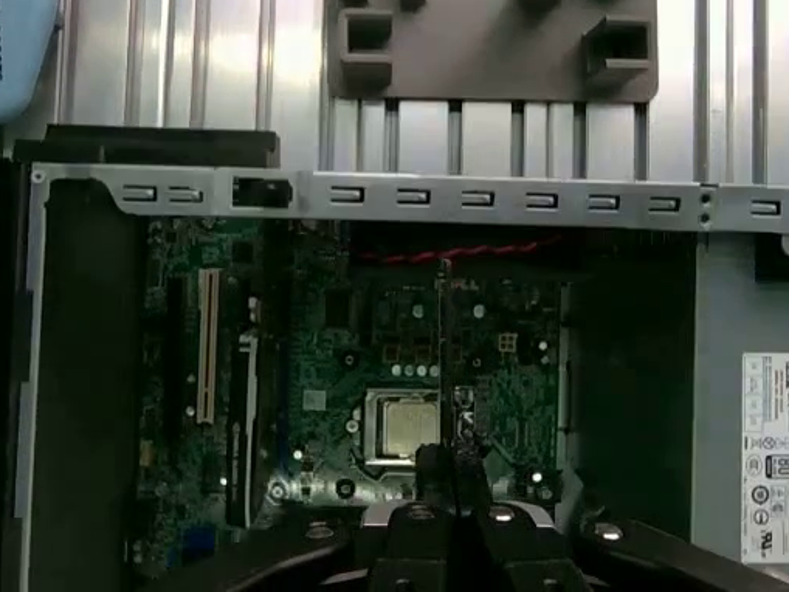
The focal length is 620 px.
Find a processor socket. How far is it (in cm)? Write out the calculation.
Location: (400, 414)
Opposite edges: (401, 389), (401, 467)
Span in the image = 467 − 389 = 78 px
Physical span ≈ 4.5 cm
Distance from the camera = focal length × physical span ÷ span in the image = 620 × 4.5 ÷ 78 = 35.8 cm
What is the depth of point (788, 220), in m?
0.216
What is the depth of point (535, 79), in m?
0.380
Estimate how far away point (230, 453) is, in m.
0.286
